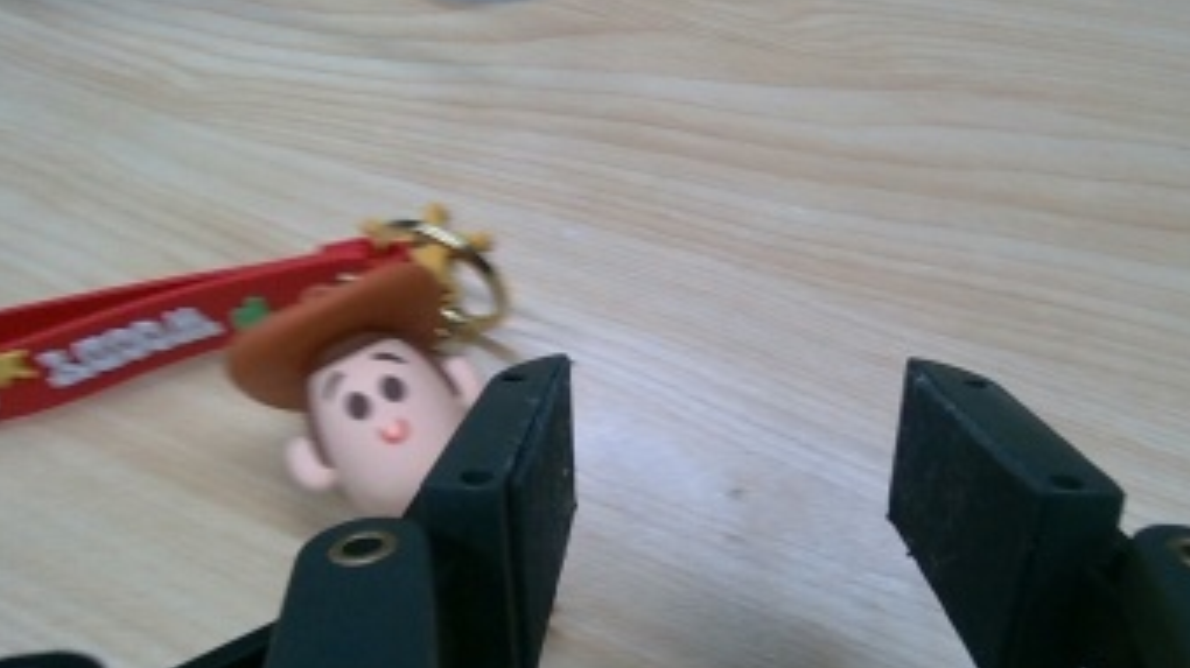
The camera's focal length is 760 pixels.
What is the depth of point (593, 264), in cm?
17.7
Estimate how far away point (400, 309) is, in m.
0.139
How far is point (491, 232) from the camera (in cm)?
18.3
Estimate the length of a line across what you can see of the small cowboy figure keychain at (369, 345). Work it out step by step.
Physical size ≈ 5.7 cm
Edges: (290, 468), (446, 227)
Apparent size = √((446 − 290)² + (468 − 227)²) = 287 px
